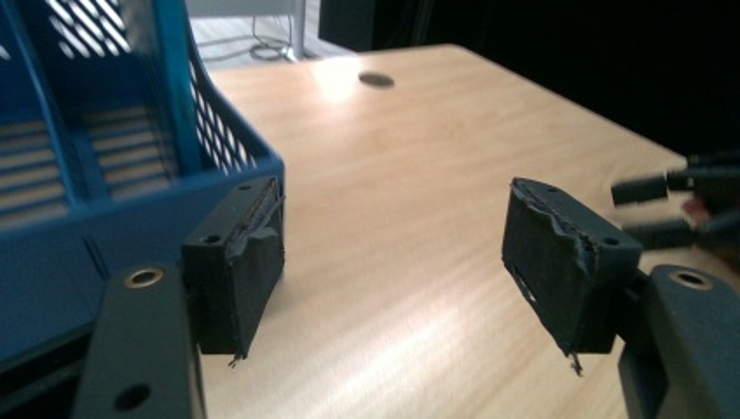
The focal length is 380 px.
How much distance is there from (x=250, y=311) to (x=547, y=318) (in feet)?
0.22

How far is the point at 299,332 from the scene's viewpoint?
0.707 ft

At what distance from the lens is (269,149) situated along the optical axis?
188 mm

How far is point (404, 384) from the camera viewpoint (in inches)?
7.93

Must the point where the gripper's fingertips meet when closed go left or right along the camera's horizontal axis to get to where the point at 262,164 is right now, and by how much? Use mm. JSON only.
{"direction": "left", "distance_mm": 61}

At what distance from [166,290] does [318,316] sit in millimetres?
166

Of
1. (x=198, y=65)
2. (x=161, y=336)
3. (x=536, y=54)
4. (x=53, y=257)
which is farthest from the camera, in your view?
(x=536, y=54)

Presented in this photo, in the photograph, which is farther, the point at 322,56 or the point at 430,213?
the point at 322,56

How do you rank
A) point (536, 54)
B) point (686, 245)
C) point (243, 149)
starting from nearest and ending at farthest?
point (243, 149) < point (686, 245) < point (536, 54)

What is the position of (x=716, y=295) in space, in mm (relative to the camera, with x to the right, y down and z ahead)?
(58, 14, 63)

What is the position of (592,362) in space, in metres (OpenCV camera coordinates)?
(0.136, 0.093, 0.230)

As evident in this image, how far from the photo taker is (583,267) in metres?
0.07

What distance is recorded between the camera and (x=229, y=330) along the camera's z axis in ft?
0.25

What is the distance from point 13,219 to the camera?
0.808 feet

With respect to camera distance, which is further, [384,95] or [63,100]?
[384,95]

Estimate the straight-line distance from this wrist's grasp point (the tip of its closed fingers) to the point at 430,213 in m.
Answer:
0.20

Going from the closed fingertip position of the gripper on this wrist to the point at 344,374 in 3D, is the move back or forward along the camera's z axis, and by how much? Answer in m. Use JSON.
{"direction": "forward", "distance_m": 0.089}

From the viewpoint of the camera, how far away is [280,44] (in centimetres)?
228.1

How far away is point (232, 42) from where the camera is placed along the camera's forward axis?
87.00 inches

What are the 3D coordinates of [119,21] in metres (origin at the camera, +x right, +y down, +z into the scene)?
(-0.217, -0.163, 0.325)

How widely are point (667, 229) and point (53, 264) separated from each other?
0.36 m

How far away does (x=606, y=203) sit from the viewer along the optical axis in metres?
0.37

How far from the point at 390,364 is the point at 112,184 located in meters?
0.24

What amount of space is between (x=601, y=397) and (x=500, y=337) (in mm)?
61

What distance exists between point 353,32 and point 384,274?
1910 millimetres

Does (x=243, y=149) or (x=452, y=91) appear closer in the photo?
(x=243, y=149)

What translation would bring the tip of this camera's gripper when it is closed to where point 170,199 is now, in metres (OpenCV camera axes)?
(-0.096, -0.006, 0.051)
